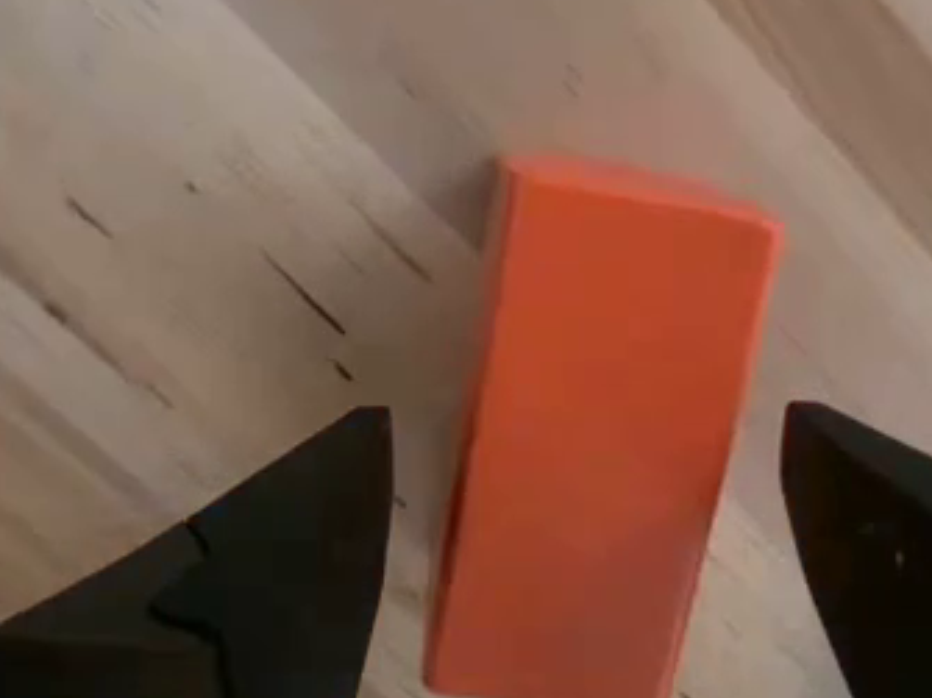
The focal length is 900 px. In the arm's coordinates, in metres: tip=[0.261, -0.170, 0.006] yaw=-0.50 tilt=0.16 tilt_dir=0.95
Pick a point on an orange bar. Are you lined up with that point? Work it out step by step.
Orange bar: at (599, 429)
Going straight down, the gripper lands at: (599, 439)
Error right in the image ~ -0.001 m
Error up in the image ~ 0.006 m
Image right, in the arm's axes = (cos(yaw), sin(yaw)) = (cos(-0.50), sin(-0.50)) = (0.878, -0.479)
Image up, in the arm's axes = (-sin(yaw), cos(yaw)) = (0.479, 0.878)
Move = error right * image right + error up * image up = -0.001 * (0.878, -0.479) + 0.006 * (0.479, 0.878) = (0.002, 0.006) m
Goal = tip + move = (0.261, -0.170) + (0.002, 0.006) = (0.263, -0.164) m
Distance to move = sqrt(0.002**2 + 0.006**2) = 0.006 m
Lined up (within 0.02 m)? 0.006 < 0.02, so yes
